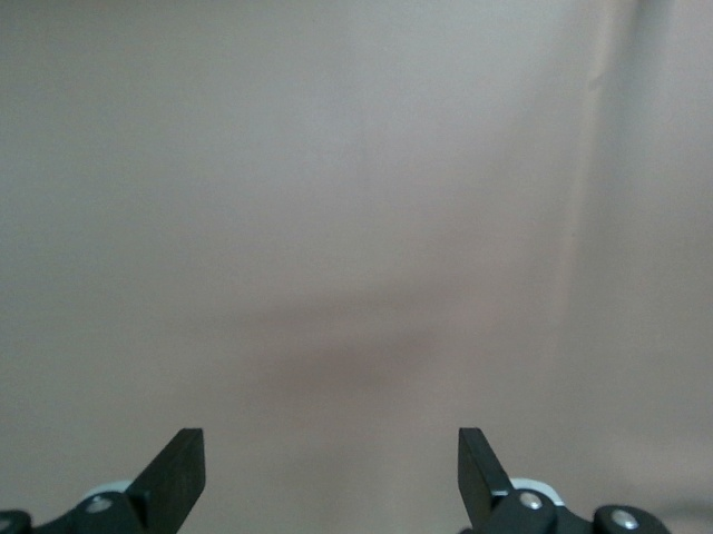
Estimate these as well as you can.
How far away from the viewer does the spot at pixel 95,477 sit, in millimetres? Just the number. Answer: 625
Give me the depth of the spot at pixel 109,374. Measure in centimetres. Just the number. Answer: 60.0
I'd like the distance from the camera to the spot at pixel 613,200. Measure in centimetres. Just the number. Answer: 58.4
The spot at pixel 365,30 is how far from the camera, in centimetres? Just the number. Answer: 53.7
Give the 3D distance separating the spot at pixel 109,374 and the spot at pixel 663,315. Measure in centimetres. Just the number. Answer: 79.0
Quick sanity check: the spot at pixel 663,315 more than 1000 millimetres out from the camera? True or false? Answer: false
